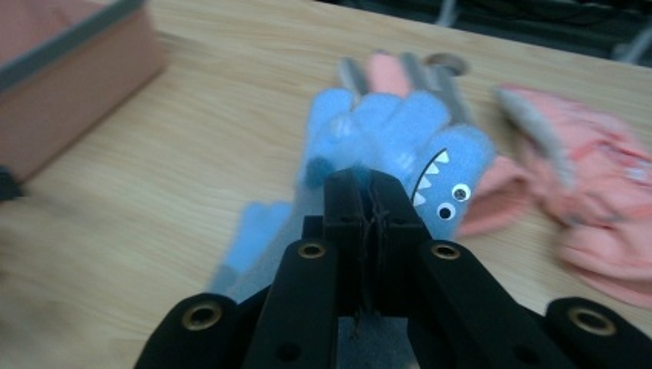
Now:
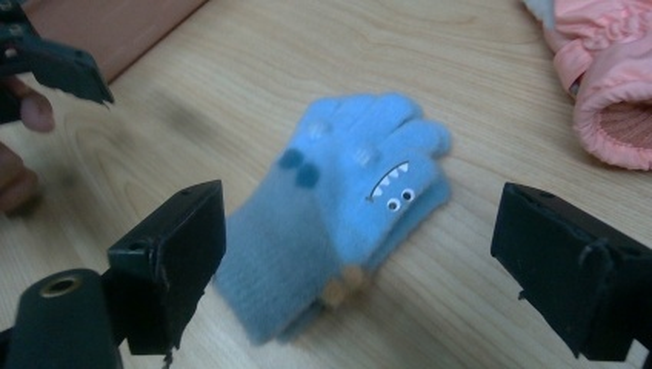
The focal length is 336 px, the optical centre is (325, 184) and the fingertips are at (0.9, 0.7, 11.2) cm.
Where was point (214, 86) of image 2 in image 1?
[133, 198]
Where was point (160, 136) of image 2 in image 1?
[83, 250]
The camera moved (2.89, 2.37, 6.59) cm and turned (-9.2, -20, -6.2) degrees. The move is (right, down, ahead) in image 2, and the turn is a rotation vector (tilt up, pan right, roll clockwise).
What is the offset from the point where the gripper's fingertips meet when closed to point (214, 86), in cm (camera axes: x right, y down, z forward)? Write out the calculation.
Match in image 1: (133, 198)
Lens distortion: small
Corrected for the turn = (133, 198) rotated by (9.2, 20, 6.2) degrees = (269, 132)
Disparity in x = 269 - 214 = 55 px
Pixels from centre = 269 - 325 = -56 px
Depth = (focal length * move right - pixels from centre * move ahead) / disparity = (336 * 2.89 - (-56) * 6.59) / 55 = (971.04 - (-369.04)) / 55 = 1340.08 / 55 = 24.4 cm
Right of the camera = (x - centre x) * depth / focal length = (214 - 325) * 24.4 / 336 = -8.1 cm
Down from the camera = (y - centre y) * depth / focal length = (86 - 184) * 24.4 / 336 = -7.1 cm
From the fingertips = (right, down, depth) - fingertips = (-8.1, -7.1, 24.4) - (0.9, 0.7, 11.2) = (-9.0, -7.8, 13.2) cm
Would the fingertips close on that exact spot? no
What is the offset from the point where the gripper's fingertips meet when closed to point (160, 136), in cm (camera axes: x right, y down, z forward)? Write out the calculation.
Match in image 1: (83, 250)
Lens distortion: small
Corrected for the turn = (83, 250) rotated by (9.2, 20, 6.2) degrees = (230, 173)
Disparity in x = 230 - 160 = 70 px
Pixels from centre = 230 - 325 = -95 px
Depth = (focal length * move right - pixels from centre * move ahead) / disparity = (336 * 2.89 - (-95) * 6.59) / 70 = (971.04 - (-626.05)) / 70 = 1597.09 / 70 = 22.8 cm
Right of the camera = (x - centre x) * depth / focal length = (160 - 325) * 22.8 / 336 = -11.2 cm
Down from the camera = (y - centre y) * depth / focal length = (136 - 184) * 22.8 / 336 = -3.3 cm
From the fingertips = (right, down, depth) - fingertips = (-11.2, -3.3, 22.8) - (0.9, 0.7, 11.2) = (-12.1, -4.0, 11.6) cm
Would the fingertips close on that exact spot? no
